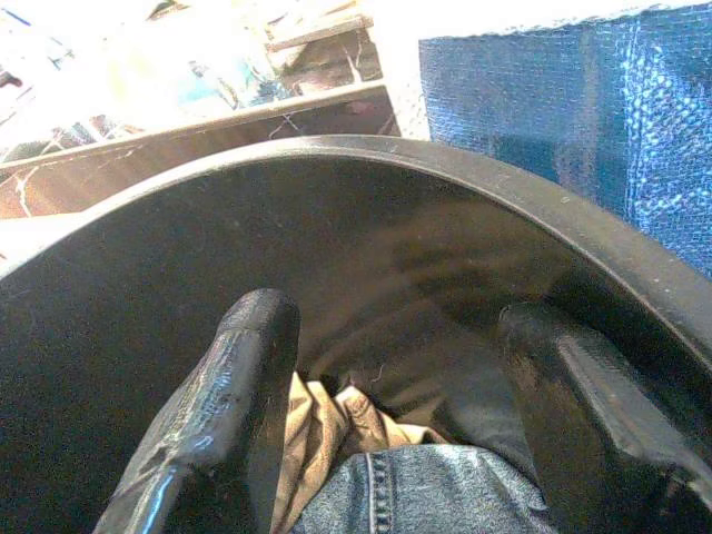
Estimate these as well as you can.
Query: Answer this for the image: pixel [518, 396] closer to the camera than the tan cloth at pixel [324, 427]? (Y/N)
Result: Y
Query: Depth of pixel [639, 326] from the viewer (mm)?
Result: 74
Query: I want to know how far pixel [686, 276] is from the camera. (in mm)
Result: 75
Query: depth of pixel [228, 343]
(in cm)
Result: 7.3
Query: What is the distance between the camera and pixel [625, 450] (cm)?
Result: 6.1
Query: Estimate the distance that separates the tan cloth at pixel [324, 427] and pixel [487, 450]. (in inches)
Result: 3.9
